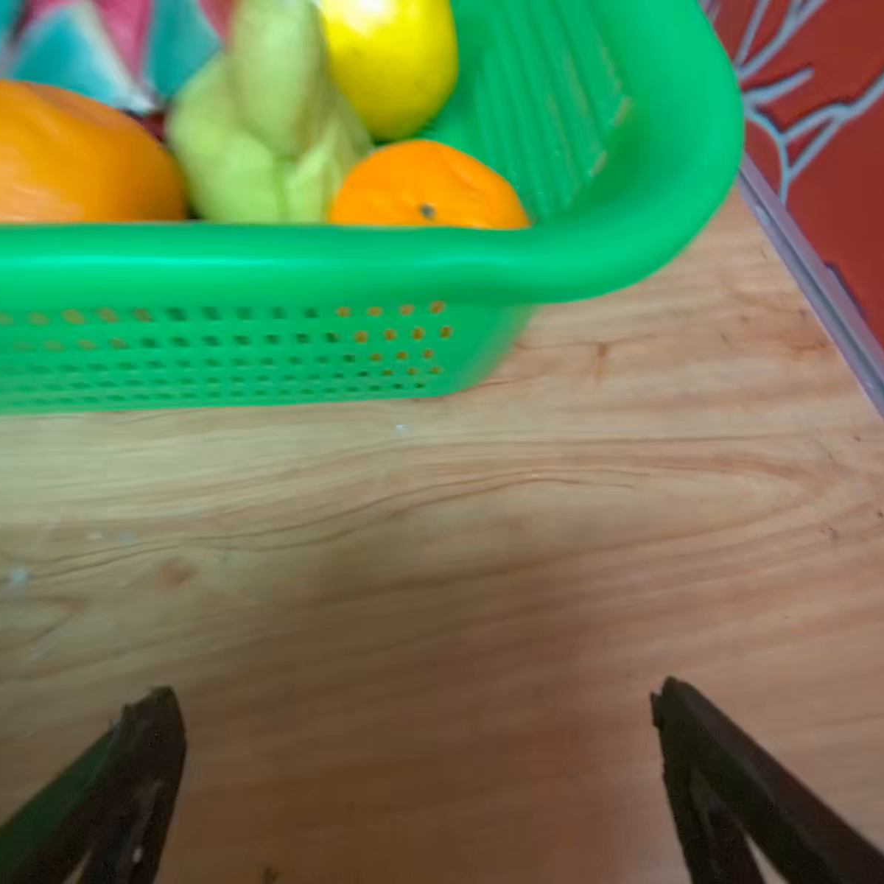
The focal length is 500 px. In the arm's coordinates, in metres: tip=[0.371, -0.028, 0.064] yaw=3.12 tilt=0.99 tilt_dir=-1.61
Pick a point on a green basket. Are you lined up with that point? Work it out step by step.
Green basket: at (317, 302)
Going straight down, the gripper lands at: (410, 718)
Offset right in the picture ≈ -0.019 m
Offset up in the picture ≈ 0.057 m
Picture right, in the arm's axes = (cos(yaw), sin(yaw)) = (cos(3.12), sin(3.12)) = (-1.000, 0.022)
Picture up, in the arm's axes = (-sin(yaw), cos(yaw)) = (-0.022, -1.000)
Move = offset right × picture right + offset up × picture up = -0.019 × (-1.000, 0.022) + 0.057 × (-0.022, -1.000) = (0.018, -0.057) m
Target = tip + move = (0.371, -0.028) + (0.018, -0.057) = (0.389, -0.085) m
Length of the move = √(0.018² + (-0.057)²) = 0.060 m
Lined up (within 0.02 m)? 0.060 ≥ 0.02, so no
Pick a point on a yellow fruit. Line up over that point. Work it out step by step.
Yellow fruit: at (390, 38)
Going straight down, the gripper lands at: (410, 718)
Offset right in the picture ≈ -0.012 m
Offset up in the picture ≈ 0.224 m
Picture right, in the arm's axes = (cos(yaw), sin(yaw)) = (cos(3.12), sin(3.12)) = (-1.000, 0.022)
Picture up, in the arm's axes = (-sin(yaw), cos(yaw)) = (-0.022, -1.000)
Move = offset right × picture right + offset up × picture up = -0.012 × (-1.000, 0.022) + 0.224 × (-0.022, -1.000) = (0.007, -0.224) m
Target = tip + move = (0.371, -0.028) + (0.007, -0.224) = (0.378, -0.252) m
Length of the move = √(0.007² + (-0.224)²) = 0.224 m
Lined up already (within 0.02 m)? 0.224 ≥ 0.02, so no
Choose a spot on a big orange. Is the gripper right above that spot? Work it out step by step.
Big orange: at (18, 152)
Going straight down, the gripper lands at: (410, 718)
Offset right in the picture ≈ -0.105 m
Offset up in the picture ≈ 0.118 m
Picture right, in the arm's axes = (cos(yaw), sin(yaw)) = (cos(3.12), sin(3.12)) = (-1.000, 0.022)
Picture up, in the arm's axes = (-sin(yaw), cos(yaw)) = (-0.022, -1.000)
Move = offset right × picture right + offset up × picture up = -0.105 × (-1.000, 0.022) + 0.118 × (-0.022, -1.000) = (0.102, -0.120) m
Target = tip + move = (0.371, -0.028) + (0.102, -0.120) = (0.473, -0.148) m
Length of the move = √(0.102² + (-0.120)²) = 0.157 m
Lined up (within 0.02 m)? 0.157 ≥ 0.02, so no
